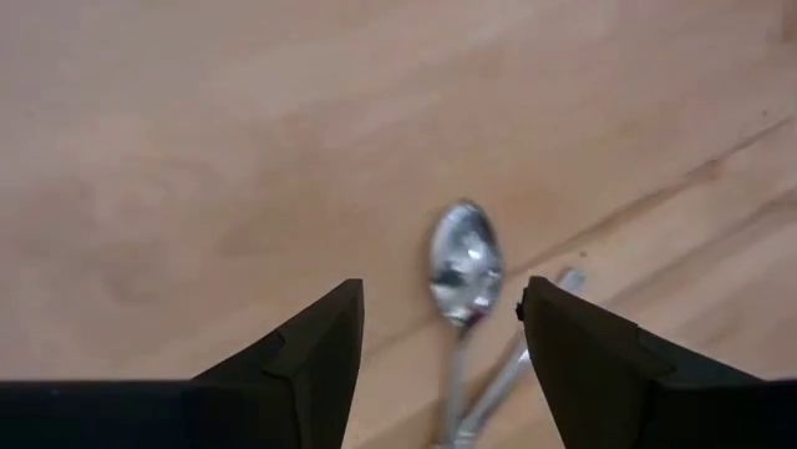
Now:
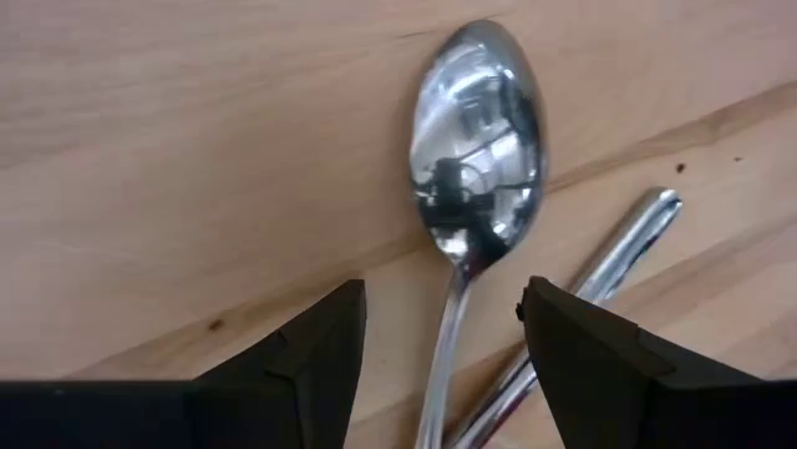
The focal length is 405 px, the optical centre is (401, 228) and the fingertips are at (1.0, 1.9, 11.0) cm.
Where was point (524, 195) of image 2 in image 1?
[492, 278]
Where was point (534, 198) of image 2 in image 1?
[499, 280]
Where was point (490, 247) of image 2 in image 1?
[475, 312]
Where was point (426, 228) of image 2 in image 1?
[436, 305]
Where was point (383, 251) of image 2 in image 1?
[410, 327]
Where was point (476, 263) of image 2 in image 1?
[468, 322]
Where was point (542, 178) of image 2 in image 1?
[501, 269]
